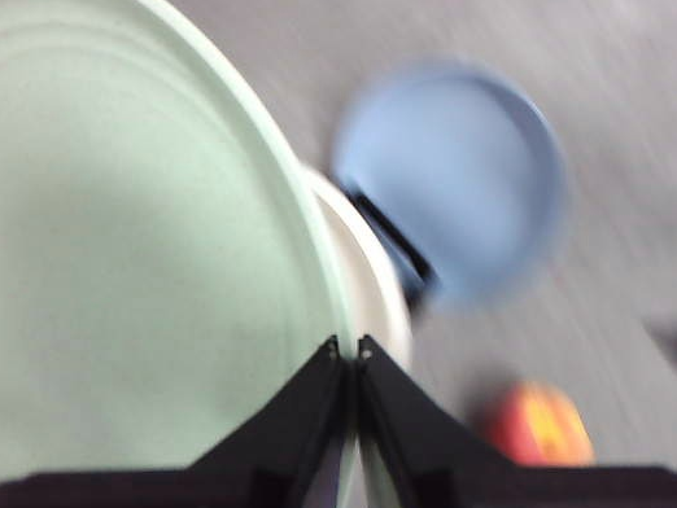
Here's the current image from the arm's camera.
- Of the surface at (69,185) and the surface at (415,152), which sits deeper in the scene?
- The surface at (415,152)
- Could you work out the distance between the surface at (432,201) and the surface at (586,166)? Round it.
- 23 cm
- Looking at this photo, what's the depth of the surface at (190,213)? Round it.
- 15 cm
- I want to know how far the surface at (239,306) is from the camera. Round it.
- 16 cm
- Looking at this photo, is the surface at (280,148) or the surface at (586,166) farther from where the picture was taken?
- The surface at (586,166)
